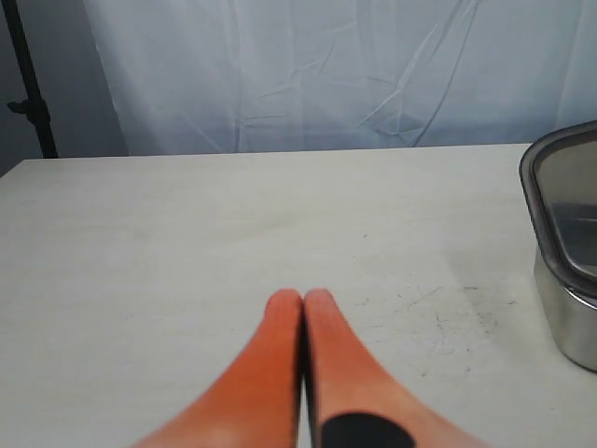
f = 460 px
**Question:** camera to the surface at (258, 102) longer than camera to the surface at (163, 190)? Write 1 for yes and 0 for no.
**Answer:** 1

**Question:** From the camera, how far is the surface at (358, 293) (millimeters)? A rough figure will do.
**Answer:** The camera sees the surface at (358, 293) at a depth of 416 millimeters.

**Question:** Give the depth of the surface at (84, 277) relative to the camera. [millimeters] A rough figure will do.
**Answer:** Judging by eye, the surface at (84, 277) is 455 millimeters from the camera.

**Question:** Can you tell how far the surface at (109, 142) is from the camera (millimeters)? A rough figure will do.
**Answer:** In camera coordinates, the surface at (109, 142) has a depth of 760 millimeters.

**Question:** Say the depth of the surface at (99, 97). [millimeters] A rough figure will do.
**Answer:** The z-distance from the camera to the surface at (99, 97) is 722 millimeters.

